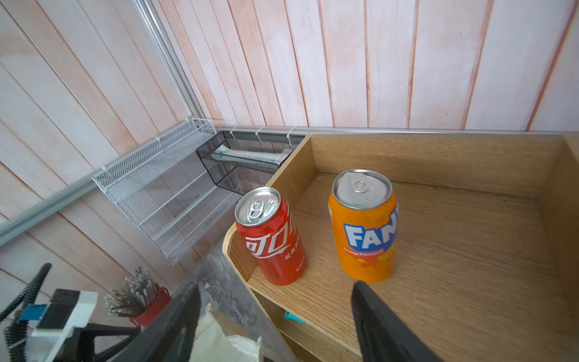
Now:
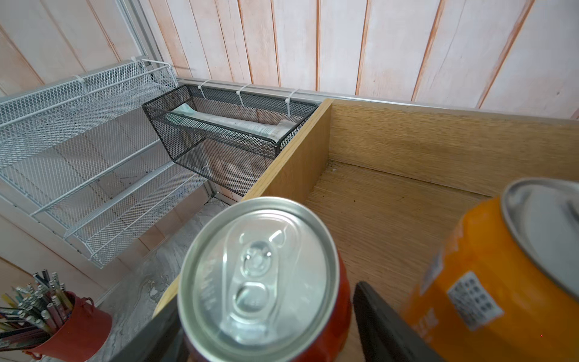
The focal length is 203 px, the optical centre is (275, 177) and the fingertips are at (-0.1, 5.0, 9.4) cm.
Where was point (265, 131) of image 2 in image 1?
[274, 158]
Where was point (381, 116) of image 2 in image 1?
[339, 142]
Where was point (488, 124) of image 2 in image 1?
[392, 141]
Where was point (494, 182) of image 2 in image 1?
[411, 173]
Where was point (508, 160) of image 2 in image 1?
[411, 159]
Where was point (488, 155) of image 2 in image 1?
[401, 158]
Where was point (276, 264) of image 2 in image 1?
[262, 205]
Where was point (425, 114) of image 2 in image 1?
[360, 138]
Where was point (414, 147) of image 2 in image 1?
[362, 157]
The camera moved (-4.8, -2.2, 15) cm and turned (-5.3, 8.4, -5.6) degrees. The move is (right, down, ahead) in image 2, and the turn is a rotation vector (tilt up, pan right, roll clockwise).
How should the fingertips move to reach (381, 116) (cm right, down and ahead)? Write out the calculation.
Match in image 1: (339, 142)
Lens distortion: small
Corrected for the turn = (339, 142) rotated by (5.3, -8.4, 5.6) degrees = (312, 129)
Parallax in x = 312 - 381 = -69 px
Pixels from centre = 312 - 275 = 37 px
Depth = (focal length * move right - pixels from centre * move ahead) / parallax = (203 * (-4.8) - 37 * 15) / (-69) = (-974.4 - 555) / (-69) = -1529.4 / (-69) = 22.2 cm
Right of the camera ≈ 11.7 cm
Down from the camera ≈ -6.3 cm
Offset = (right, down, depth) - fingertips = (11.7, -6.3, 22.2) - (-0.1, 5.0, 9.4) = (11.8, -11.3, 12.8) cm
Between the fingers? no
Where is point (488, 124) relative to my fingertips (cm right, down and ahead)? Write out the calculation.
Match in image 1: (392, 141)
Lens distortion: small
Corrected for the turn = (392, 141) rotated by (5.3, -8.4, 5.6) degrees = (360, 134)
Parallax in x = 360 - 488 = -128 px
Pixels from centre = 360 - 275 = 85 px
Depth = (focal length * move right - pixels from centre * move ahead) / parallax = (203 * (-4.8) - 85 * 15) / (-128) = (-974.4 - 1275) / (-128) = -2249.4 / (-128) = 17.6 cm
Right of the camera ≈ 18.5 cm
Down from the camera ≈ -4.3 cm
Offset = (right, down, depth) - fingertips = (18.5, -4.3, 17.6) - (-0.1, 5.0, 9.4) = (18.6, -9.3, 8.2) cm
Between the fingers? no
